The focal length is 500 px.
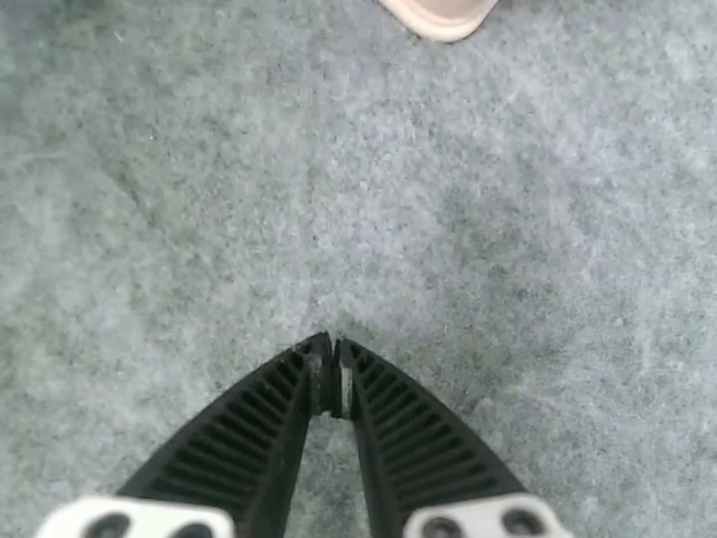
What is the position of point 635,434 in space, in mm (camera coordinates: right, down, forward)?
(92, 57, 176)

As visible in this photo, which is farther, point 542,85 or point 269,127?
point 542,85

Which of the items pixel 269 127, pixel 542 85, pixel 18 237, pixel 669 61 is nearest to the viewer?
pixel 18 237

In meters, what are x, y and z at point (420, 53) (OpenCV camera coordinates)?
(0.017, -0.071, 0.166)

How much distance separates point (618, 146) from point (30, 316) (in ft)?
0.639

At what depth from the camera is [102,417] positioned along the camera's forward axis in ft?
0.409

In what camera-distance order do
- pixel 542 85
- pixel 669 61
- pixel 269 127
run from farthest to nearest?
pixel 669 61 → pixel 542 85 → pixel 269 127

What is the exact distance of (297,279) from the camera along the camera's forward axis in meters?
0.145

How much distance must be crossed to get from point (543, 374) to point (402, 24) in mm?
124

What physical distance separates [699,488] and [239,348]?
17.0 cm

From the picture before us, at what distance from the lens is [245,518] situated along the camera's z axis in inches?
3.01

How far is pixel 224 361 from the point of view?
0.445 ft

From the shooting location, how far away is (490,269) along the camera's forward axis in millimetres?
166

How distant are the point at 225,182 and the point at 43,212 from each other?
4.5cm

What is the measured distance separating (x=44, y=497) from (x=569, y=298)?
0.530 ft

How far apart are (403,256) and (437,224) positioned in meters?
0.016

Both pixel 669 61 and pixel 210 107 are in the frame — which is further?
pixel 669 61

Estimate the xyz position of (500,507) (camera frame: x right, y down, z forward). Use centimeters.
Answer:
(1.9, 3.5, 7.5)

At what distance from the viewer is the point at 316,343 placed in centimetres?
12.6

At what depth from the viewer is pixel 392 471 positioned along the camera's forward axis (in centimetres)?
8.8

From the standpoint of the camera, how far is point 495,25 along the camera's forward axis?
0.177 meters

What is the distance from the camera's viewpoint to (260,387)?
0.108 meters

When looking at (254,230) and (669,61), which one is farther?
(669,61)
